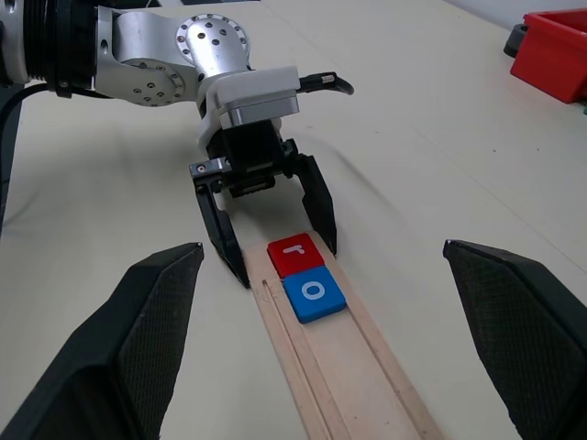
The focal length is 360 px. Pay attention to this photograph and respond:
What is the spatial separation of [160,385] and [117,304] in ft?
0.06

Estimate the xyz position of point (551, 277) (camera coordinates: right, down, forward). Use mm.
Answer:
(53, 11, 72)

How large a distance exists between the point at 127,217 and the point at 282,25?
0.48 m

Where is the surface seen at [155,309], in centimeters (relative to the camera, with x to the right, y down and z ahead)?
(-2.6, 1.7, 6.9)

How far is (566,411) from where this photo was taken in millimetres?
60

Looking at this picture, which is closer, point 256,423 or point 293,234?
point 256,423

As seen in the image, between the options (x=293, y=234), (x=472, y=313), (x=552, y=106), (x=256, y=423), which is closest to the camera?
(x=472, y=313)

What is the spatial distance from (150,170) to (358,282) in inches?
8.19

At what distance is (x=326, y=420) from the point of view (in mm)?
188

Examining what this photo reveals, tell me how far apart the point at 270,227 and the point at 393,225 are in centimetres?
9.9

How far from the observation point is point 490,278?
3.20 inches

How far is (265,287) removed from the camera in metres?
0.24

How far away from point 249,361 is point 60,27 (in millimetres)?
237

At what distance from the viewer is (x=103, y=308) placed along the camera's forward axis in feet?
0.21

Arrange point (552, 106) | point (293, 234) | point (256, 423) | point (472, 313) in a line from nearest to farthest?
1. point (472, 313)
2. point (256, 423)
3. point (293, 234)
4. point (552, 106)

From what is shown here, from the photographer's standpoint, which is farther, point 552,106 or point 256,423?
point 552,106

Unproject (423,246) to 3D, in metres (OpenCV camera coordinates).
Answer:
(0.103, 0.020, 0.277)

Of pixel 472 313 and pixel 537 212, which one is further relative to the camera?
pixel 537 212

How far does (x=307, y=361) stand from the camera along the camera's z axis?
0.21 metres

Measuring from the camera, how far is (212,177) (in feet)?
0.82

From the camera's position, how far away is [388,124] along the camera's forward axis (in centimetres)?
39.9

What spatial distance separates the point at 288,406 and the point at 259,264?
9.4 centimetres

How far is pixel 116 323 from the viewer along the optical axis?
62mm
